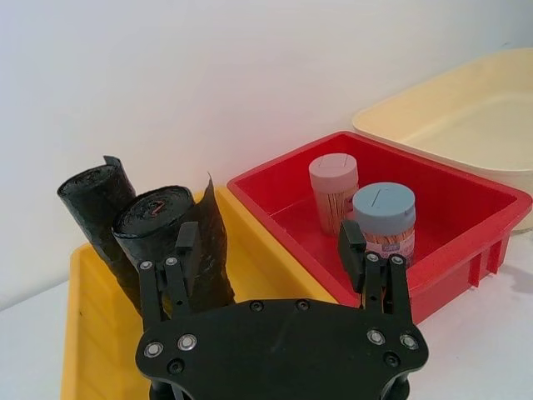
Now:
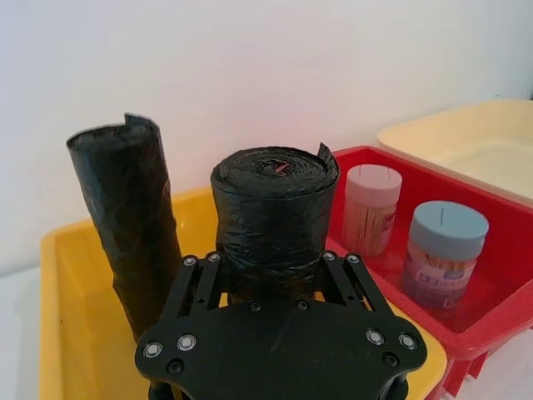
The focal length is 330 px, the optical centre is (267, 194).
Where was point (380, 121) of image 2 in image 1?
[362, 102]
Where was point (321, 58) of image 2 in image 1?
[285, 60]
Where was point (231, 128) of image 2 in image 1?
[212, 140]
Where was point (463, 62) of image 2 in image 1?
[446, 25]
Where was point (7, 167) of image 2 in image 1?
[41, 204]
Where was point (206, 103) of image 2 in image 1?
[185, 124]
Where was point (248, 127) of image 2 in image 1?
[227, 135]
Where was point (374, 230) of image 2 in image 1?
[339, 213]
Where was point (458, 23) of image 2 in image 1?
out of view
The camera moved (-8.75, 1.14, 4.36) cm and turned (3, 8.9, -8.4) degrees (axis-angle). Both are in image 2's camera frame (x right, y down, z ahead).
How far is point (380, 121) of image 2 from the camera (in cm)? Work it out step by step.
In image 1: (362, 102)
Lens distortion: small
Corrected for the turn = (362, 102) rotated by (-3, -8.9, 8.4) degrees = (318, 134)
Parallax in x = 318 − 380 = -62 px
Pixels from centre = 318 − 267 = 51 px
Depth = (focal length × move right − pixels from centre × move ahead) / parallax = (330 × (-8.75) − 51 × 4.36) / (-62) = (-2887.5 − 222.36) / (-62) = -3109.86 / (-62) = 50.2 cm
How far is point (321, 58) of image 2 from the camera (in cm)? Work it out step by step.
In image 1: (285, 60)
Lens distortion: small
Corrected for the turn = (285, 60) rotated by (-3, -8.9, 8.4) degrees = (252, 80)
Parallax in x = 252 − 321 = -69 px
Pixels from centre = 252 − 267 = -15 px
Depth = (focal length × move right − pixels from centre × move ahead) / parallax = (330 × (-8.75) − (-15) × 4.36) / (-69) = (-2887.5 − (-65.4)) / (-69) = -2822.1 / (-69) = 40.9 cm
